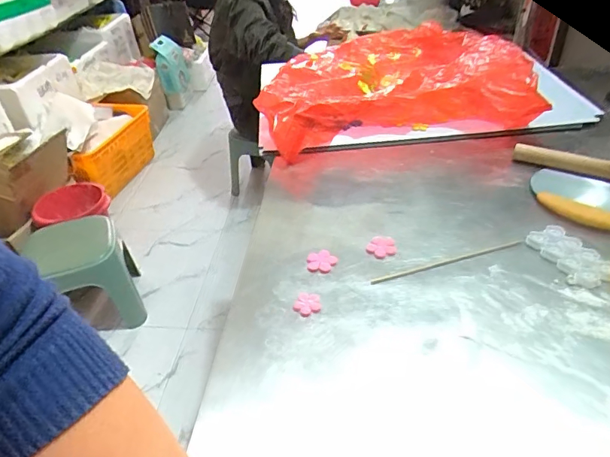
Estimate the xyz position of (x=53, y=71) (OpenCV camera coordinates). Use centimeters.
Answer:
(-121.5, -75.6, 221.7)

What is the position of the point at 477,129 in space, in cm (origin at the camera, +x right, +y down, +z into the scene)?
(28.5, -16.3, 75.9)

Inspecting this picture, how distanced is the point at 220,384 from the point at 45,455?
0.708ft

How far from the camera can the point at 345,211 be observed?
62.1cm

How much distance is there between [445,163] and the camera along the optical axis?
0.719 meters

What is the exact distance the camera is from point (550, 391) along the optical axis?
0.389 meters

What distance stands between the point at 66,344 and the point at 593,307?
46.2 centimetres

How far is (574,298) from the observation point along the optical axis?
465 mm

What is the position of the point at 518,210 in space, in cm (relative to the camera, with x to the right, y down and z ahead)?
(27.6, -2.3, 59.3)

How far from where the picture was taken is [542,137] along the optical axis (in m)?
0.759

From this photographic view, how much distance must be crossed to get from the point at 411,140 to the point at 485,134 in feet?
0.399

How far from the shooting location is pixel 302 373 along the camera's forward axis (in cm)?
42.4

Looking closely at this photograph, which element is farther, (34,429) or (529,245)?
(529,245)

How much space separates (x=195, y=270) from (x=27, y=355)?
5.199ft

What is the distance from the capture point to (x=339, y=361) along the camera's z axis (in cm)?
42.9

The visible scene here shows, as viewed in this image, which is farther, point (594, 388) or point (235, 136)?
point (235, 136)

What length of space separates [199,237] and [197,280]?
285mm

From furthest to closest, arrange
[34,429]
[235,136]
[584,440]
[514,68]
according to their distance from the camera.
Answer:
[235,136] > [514,68] > [584,440] > [34,429]

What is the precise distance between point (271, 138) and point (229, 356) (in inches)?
16.09

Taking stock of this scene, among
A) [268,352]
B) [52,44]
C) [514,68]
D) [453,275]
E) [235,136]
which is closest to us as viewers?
[268,352]

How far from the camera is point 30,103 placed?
207.5 centimetres

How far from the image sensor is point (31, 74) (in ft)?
7.051

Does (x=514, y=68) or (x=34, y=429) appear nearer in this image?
(x=34, y=429)
